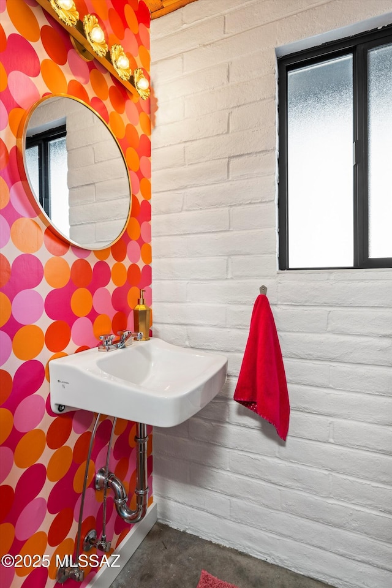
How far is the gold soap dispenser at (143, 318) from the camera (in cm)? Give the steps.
Edges: (142, 289), (142, 340)
Real size ~ 20.6 cm
Size in pixels = 340 - 289 = 51 px
Focal length ~ 330 px
Depth = focal length * real size / size in pixels = 330 * 20.6 / 51 = 133.3 cm
